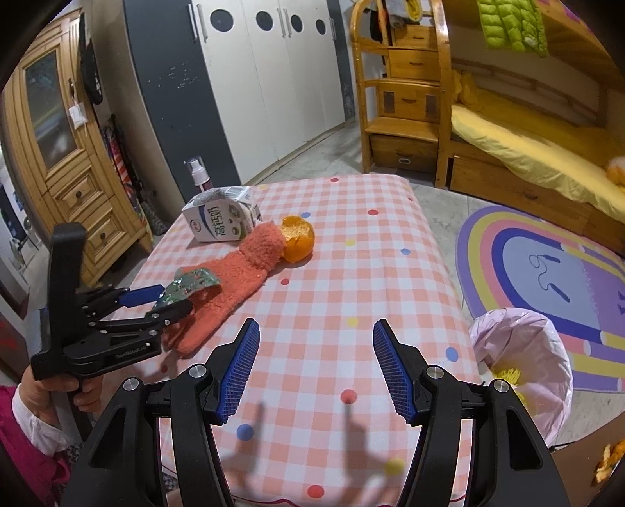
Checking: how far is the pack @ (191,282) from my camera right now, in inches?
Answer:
9.1
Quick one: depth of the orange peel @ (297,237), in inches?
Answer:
10.1
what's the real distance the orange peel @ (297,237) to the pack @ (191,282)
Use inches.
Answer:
4.9
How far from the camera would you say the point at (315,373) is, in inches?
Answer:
7.2
